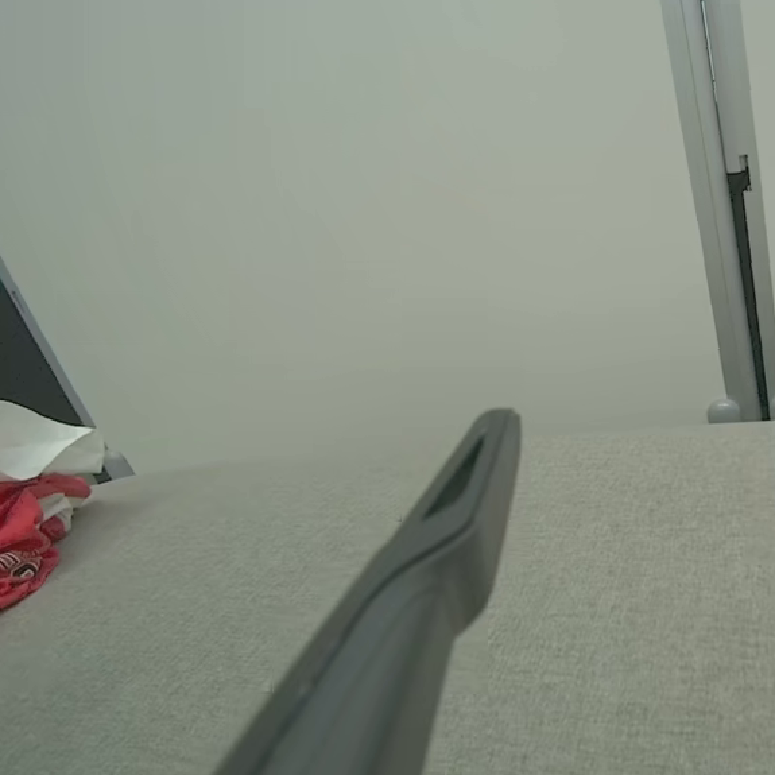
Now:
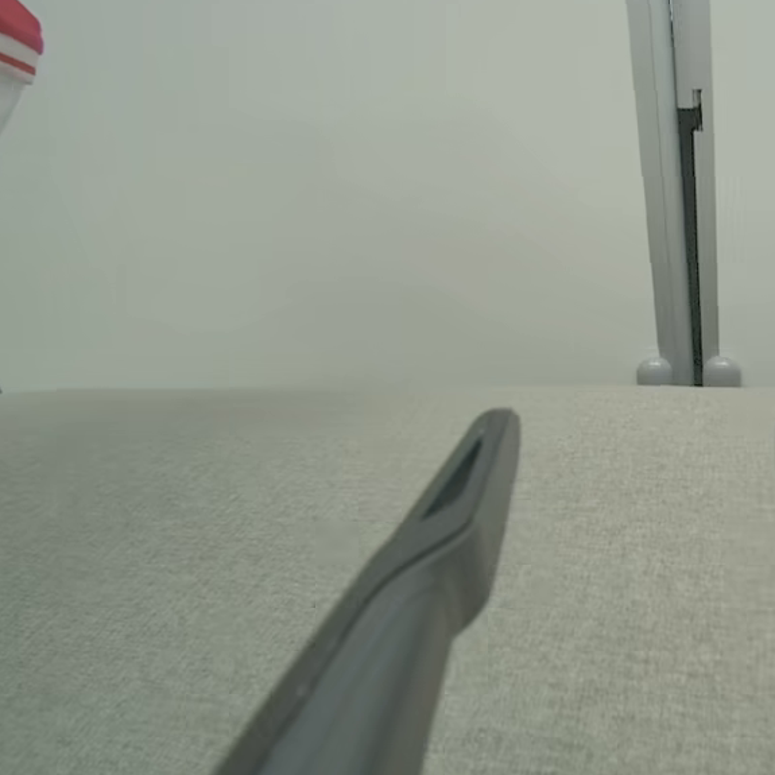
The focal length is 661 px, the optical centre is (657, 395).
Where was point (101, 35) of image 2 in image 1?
[223, 158]
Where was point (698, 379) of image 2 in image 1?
[765, 415]
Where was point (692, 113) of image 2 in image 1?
[740, 176]
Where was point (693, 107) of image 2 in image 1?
[741, 170]
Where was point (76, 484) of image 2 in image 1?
[253, 540]
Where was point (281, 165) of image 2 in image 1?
[379, 254]
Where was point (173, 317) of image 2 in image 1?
[286, 395]
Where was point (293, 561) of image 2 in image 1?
hidden
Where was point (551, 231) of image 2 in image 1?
[620, 291]
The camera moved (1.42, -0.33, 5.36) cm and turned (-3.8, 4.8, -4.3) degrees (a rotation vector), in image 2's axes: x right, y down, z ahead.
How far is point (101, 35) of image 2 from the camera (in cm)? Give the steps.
Same point in image 1: (223, 158)
Lens distortion: too large to triangulate
Depth by eye ≈ 62.3 cm
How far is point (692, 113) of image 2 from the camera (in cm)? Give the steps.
Same point in image 1: (740, 176)
Lens distortion: small
Without the rotation = (740, 176) rotated by (3.8, -4.8, 4.3) degrees = (704, 133)
Parallax in y = 133 - 113 = 20 px
Pixels from centre = 133 - 395 = -262 px
Depth = (focal length × move down - pixels from centre × move ahead) / parallax = (661 × (-0.33) - (-262) × 5.36) / 20 = (-218.13 - (-1404.32)) / 20 = 1186.19 / 20 = 59.3 cm
